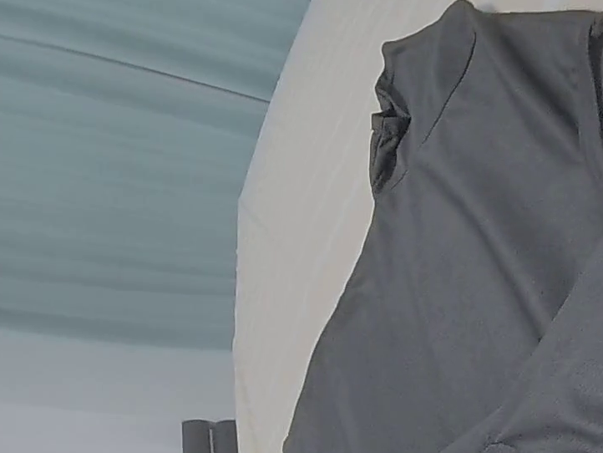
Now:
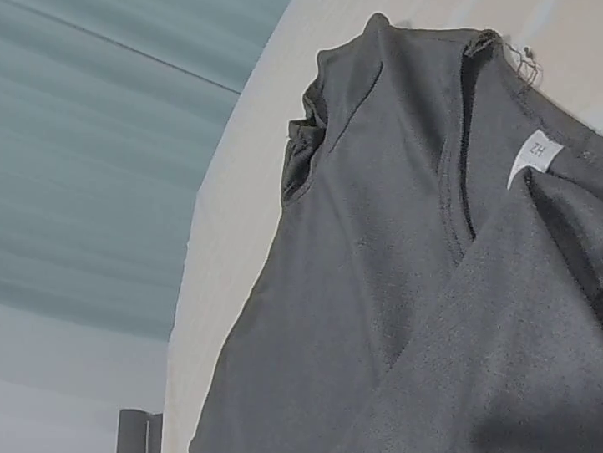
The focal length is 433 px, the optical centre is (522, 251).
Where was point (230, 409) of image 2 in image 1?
[333, 404]
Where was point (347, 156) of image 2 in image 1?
[451, 141]
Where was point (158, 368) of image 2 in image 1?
[220, 376]
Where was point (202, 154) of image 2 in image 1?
[236, 162]
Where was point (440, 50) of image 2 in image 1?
[548, 31]
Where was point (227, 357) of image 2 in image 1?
[321, 354]
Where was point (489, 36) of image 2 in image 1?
out of view
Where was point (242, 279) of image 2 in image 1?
[324, 276]
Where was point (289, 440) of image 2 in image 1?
[425, 425]
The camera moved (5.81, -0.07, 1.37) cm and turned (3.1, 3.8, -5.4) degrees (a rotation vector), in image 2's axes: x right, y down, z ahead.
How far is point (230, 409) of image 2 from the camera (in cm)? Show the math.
Match in image 1: (333, 404)
Lens distortion: too large to triangulate
Depth ~ 36.2 cm
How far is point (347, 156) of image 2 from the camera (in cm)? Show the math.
Match in image 1: (451, 141)
Lens distortion: too large to triangulate
Depth ~ 28.1 cm
